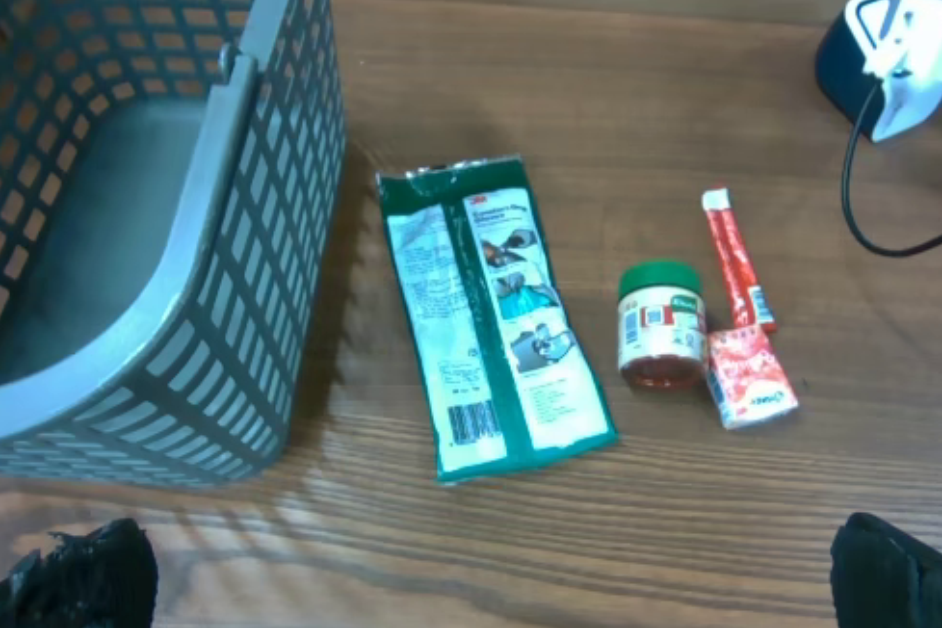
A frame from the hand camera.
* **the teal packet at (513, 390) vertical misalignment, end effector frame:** 18cm down
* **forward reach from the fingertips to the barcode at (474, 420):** 32cm
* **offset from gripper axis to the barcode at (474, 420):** 3cm left / 20cm down
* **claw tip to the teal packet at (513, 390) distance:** 39cm
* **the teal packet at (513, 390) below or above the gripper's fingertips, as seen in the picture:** above
